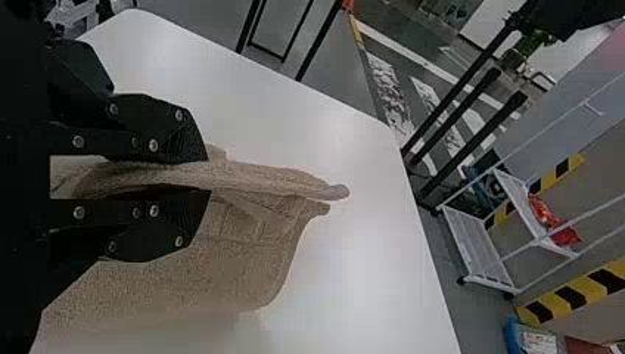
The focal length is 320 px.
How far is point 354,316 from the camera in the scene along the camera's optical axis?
366 mm

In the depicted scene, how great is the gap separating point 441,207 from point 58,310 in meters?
2.183

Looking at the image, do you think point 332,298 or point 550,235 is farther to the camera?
point 550,235

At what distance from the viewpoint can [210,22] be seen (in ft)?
8.316

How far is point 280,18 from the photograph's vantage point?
3.347 m

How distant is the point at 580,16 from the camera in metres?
1.509

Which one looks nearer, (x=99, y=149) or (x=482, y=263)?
(x=99, y=149)

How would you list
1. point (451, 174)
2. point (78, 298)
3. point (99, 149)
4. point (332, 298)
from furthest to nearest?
point (451, 174), point (332, 298), point (78, 298), point (99, 149)

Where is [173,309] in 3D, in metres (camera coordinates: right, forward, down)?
(-0.120, 0.265, 0.111)

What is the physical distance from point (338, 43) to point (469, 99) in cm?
217.2

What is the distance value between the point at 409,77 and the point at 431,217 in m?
2.694

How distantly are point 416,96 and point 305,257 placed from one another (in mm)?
3813

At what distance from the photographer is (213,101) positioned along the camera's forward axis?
0.515 metres

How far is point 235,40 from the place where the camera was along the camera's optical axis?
2.527 m

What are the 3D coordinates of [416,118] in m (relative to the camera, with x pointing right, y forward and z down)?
(1.036, 3.341, -0.595)

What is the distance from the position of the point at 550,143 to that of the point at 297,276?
7.476 ft

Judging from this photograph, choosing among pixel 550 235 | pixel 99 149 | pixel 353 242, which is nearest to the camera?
pixel 99 149

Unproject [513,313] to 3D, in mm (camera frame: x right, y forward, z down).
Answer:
(1148, 1854, 806)

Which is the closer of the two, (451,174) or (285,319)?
(285,319)

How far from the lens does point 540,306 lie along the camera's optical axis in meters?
1.778

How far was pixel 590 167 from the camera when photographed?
1779 mm

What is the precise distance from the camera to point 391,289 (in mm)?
419

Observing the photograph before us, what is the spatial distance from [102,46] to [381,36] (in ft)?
17.556
